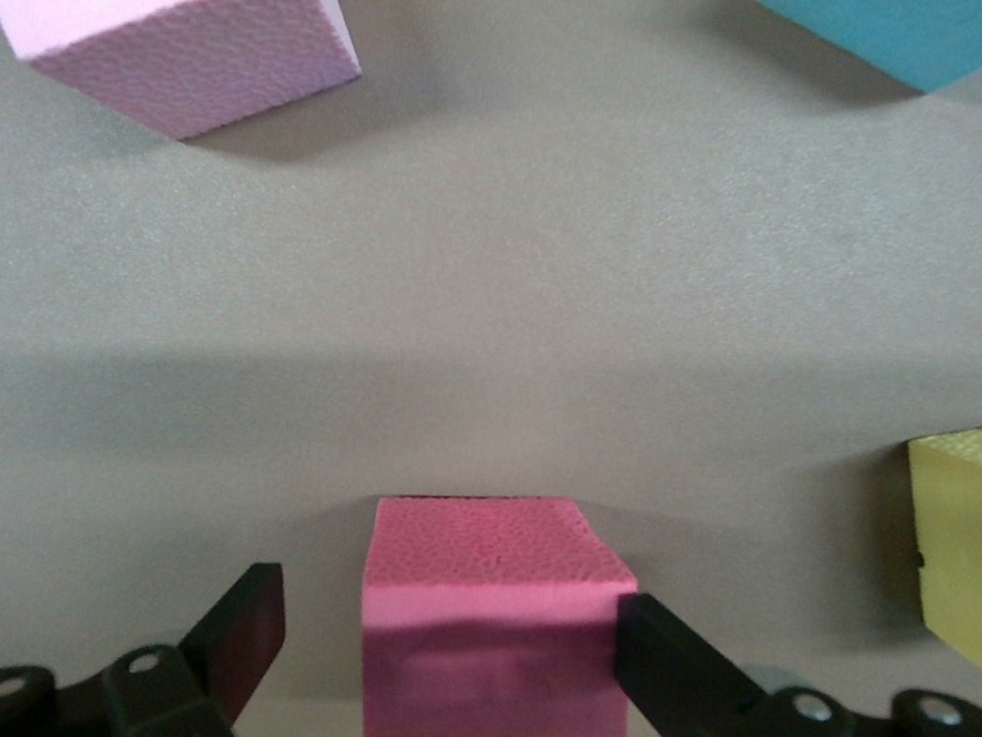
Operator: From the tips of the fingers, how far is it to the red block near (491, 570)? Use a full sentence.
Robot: The distance separating the red block near (491, 570) from the fingertips is 39 millimetres.
